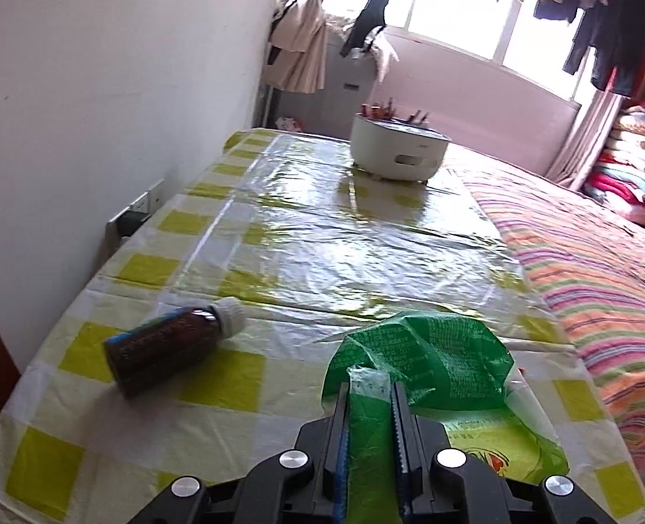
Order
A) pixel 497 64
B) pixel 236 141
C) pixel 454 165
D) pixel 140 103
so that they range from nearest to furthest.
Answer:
pixel 140 103
pixel 236 141
pixel 454 165
pixel 497 64

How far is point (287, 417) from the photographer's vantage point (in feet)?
0.740

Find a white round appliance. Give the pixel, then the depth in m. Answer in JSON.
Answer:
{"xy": [400, 147], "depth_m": 0.675}

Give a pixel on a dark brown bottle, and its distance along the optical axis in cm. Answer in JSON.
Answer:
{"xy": [172, 341], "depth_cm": 22.0}

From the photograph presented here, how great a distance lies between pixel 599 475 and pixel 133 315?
44.1 cm

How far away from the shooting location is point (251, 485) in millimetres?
61

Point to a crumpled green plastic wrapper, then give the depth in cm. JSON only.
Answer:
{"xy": [429, 356], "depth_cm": 13.4}

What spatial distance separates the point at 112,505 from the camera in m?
0.142

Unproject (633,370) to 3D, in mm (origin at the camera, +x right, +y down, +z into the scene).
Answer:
(417, 135, 317)

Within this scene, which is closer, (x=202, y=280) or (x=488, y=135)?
(x=202, y=280)

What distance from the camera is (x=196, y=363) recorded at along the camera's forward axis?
0.822ft

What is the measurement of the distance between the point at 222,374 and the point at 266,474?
0.197 meters

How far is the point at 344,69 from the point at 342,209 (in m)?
1.651

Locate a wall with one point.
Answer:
(86, 88)

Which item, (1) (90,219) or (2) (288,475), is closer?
(2) (288,475)

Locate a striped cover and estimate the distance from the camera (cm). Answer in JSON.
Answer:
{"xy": [628, 281], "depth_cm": 56.7}

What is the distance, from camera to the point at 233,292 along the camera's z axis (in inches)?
13.05

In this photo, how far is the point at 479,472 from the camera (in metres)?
0.061

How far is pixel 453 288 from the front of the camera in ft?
1.339

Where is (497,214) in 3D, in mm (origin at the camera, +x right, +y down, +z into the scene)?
(411, -124, 759)

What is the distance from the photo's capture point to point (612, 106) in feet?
6.261

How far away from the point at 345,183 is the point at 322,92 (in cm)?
156.9
